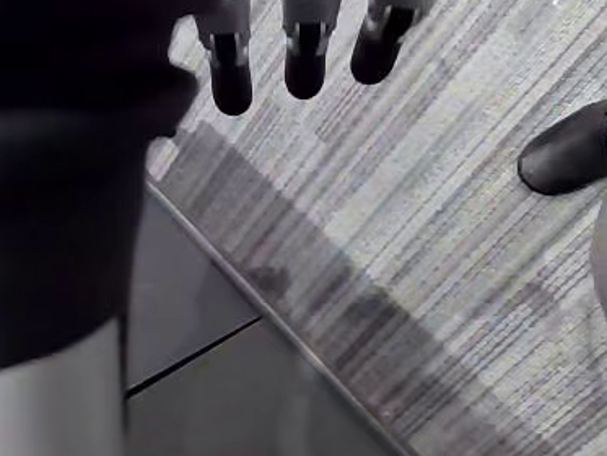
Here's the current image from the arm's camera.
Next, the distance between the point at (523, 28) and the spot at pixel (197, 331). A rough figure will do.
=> That's roughly 48 centimetres.
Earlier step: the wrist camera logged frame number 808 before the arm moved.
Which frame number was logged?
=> The wrist camera logged frame number 808.
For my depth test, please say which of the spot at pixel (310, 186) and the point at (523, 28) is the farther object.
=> The spot at pixel (310, 186) is deeper.
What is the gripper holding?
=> The gripper does not appear to be holding anything between its fingers.
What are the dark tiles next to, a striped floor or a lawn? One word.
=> Floor
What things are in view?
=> Black-tipped robot fingers, a striped grey floor, dark grey tiles, a thin edging strip and a dark object with a pale lower part are in view.
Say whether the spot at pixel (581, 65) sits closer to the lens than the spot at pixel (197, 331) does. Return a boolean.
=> False
